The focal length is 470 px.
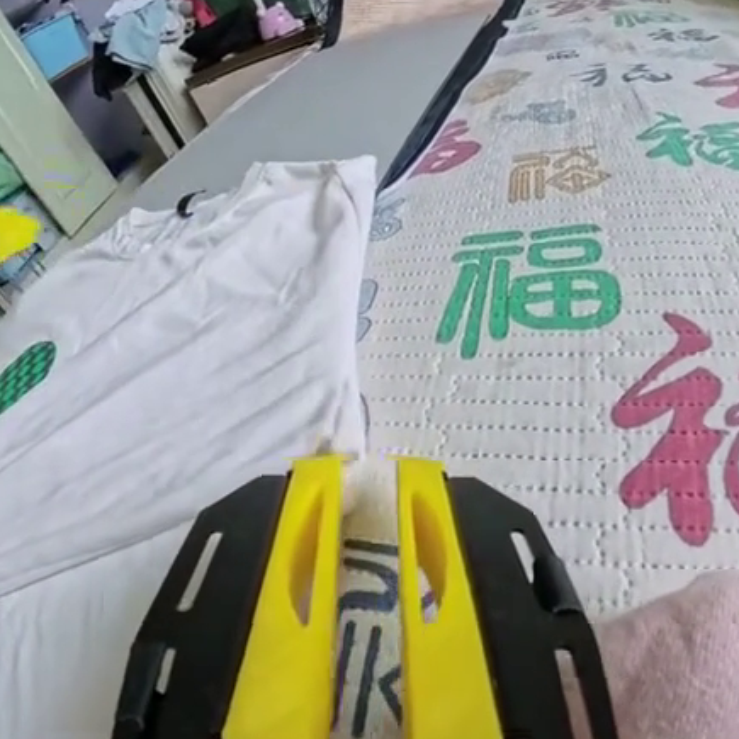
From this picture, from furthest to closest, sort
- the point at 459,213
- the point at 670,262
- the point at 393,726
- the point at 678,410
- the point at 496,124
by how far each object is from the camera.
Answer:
the point at 496,124, the point at 459,213, the point at 670,262, the point at 678,410, the point at 393,726

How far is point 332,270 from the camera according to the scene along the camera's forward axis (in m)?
0.284

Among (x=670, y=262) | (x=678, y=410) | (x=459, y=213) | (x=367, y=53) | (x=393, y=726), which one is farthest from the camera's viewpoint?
(x=367, y=53)

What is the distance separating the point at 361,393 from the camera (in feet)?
0.744

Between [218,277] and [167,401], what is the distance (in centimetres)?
11.2

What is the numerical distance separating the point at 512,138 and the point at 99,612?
0.430 meters

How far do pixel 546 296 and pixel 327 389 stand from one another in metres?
0.117

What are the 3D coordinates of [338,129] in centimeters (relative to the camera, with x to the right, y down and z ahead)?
(-3.3, -26.6, 50.4)

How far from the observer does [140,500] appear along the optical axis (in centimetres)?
20.6

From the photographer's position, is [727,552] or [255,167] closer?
[727,552]

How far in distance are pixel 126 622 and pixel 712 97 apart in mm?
578

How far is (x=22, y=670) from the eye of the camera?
160 mm

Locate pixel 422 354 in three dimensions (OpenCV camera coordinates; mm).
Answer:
(25, -8, 232)

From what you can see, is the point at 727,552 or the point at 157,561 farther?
the point at 157,561

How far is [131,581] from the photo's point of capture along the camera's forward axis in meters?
0.175

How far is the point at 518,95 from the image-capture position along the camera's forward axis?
44.9 centimetres

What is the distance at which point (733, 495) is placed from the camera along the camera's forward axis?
13.5 centimetres

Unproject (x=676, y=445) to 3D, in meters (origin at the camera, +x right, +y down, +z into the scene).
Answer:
(0.114, 0.024, 0.154)

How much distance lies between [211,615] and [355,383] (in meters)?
0.161

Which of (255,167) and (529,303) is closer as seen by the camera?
(529,303)

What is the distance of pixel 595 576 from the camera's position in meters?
0.134

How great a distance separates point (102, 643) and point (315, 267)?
0.763 ft

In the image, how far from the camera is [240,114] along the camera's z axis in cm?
78.5
